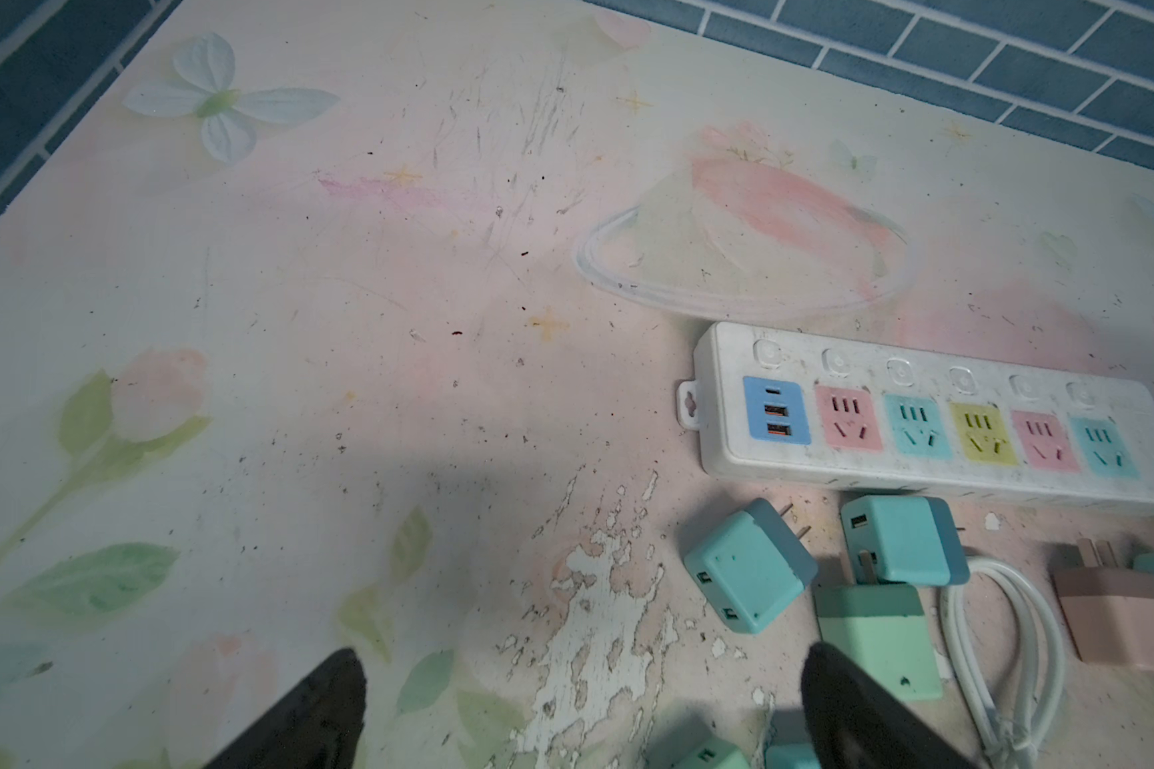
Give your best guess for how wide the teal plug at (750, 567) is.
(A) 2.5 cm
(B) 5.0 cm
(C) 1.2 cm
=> (B)
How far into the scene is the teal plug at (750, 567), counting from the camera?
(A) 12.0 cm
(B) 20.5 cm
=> (B)
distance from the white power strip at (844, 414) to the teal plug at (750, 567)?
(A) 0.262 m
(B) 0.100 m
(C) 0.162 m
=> (B)
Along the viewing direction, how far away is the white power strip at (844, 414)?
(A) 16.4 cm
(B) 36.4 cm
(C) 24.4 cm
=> (C)
